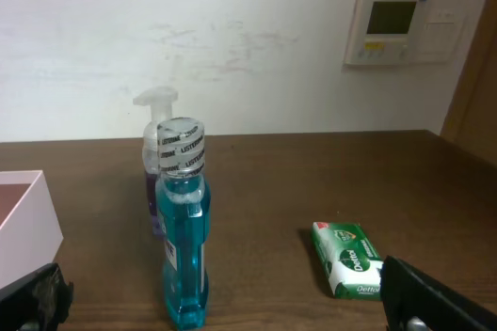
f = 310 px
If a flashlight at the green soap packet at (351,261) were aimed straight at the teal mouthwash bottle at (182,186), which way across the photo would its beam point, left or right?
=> left
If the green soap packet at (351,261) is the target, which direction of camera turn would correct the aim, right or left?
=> right
